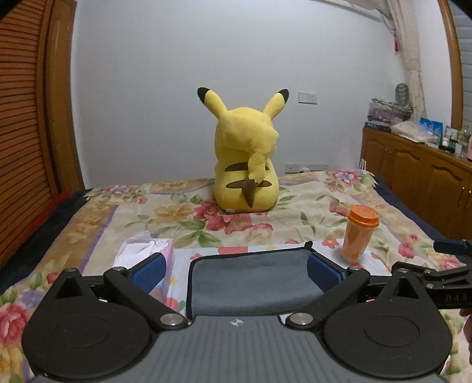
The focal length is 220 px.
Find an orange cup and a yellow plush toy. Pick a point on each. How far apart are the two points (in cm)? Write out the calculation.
Orange cup: pixel (362, 218), depth ≈ 43.0 cm
Yellow plush toy: pixel (246, 181), depth ≈ 69.2 cm
Offset across the image ≈ 26.9 cm
Depth offset = 69.2 − 43.0 = 26.2 cm
Distance = √(offset across the image² + depth offset²) = √(26.9² + 26.2²) = 37.6 cm
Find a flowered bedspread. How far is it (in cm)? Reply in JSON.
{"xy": [312, 208], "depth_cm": 78.7}
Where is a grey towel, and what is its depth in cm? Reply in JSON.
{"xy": [266, 282], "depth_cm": 42.8}
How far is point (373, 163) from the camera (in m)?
1.632
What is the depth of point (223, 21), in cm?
122.9
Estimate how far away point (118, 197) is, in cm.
82.8
